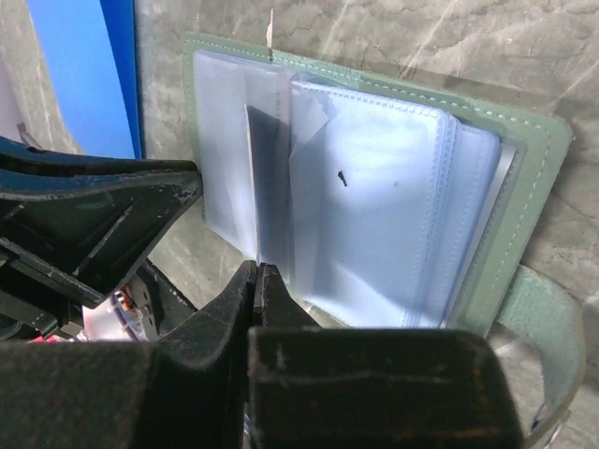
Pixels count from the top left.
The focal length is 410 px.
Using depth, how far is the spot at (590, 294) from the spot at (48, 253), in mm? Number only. 202
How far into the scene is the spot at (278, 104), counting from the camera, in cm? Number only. 15.2
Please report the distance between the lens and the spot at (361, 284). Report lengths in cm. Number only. 15.5
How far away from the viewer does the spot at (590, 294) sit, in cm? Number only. 10.6
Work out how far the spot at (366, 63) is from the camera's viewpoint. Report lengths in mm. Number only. 127
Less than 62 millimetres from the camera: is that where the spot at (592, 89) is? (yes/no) no
